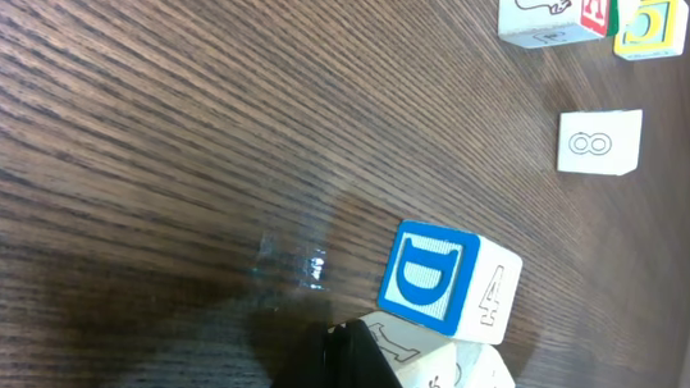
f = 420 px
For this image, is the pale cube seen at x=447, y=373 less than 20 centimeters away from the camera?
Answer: Yes.
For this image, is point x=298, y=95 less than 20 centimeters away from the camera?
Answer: Yes.
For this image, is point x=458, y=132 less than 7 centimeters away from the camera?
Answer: No.
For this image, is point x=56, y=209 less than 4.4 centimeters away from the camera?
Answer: No.
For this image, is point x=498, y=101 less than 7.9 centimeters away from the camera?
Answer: No.
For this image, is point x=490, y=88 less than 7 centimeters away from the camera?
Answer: No.
